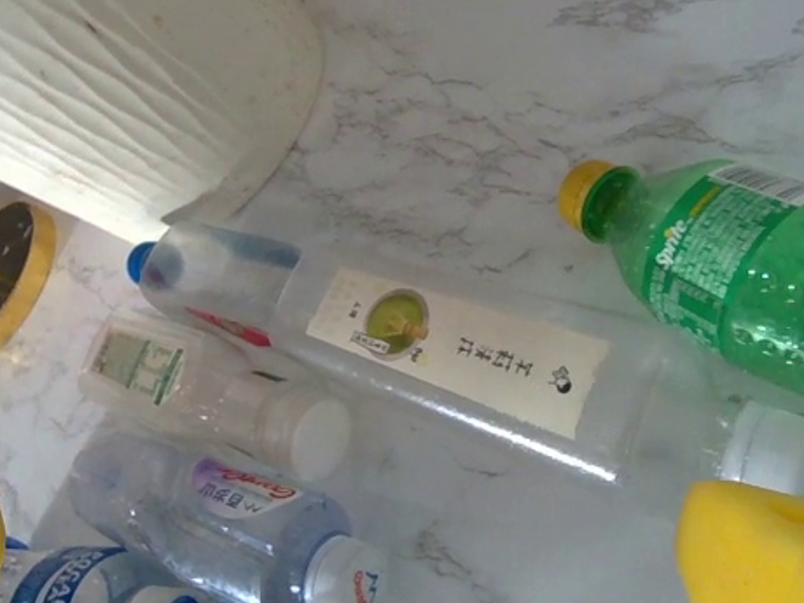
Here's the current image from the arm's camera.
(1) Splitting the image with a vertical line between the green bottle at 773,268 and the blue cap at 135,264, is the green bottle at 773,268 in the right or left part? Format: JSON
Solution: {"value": "right"}
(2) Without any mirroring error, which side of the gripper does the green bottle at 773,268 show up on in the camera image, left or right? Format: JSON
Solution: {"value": "right"}
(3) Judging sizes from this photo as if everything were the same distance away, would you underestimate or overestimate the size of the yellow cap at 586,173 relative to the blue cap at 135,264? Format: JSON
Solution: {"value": "overestimate"}
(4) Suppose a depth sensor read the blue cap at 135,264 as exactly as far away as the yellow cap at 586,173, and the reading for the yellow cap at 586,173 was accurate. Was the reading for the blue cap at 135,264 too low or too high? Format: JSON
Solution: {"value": "too low"}
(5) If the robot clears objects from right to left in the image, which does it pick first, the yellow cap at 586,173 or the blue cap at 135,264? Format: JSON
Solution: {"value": "the yellow cap"}
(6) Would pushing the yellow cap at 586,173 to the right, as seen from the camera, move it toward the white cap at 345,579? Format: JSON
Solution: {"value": "no"}
